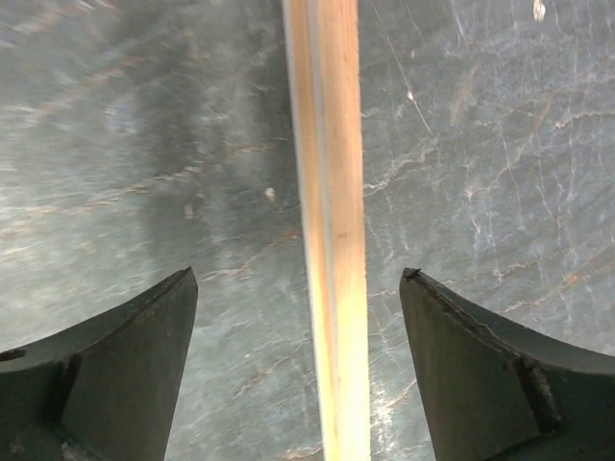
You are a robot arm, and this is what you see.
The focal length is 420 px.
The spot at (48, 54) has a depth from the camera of 13.1 cm.
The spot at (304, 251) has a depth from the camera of 18.6 cm.
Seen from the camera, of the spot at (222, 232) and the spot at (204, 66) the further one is the spot at (222, 232).
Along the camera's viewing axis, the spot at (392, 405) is 23.8 cm out.
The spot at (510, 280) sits 23.6 cm from the camera.
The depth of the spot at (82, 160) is 14.4 cm.
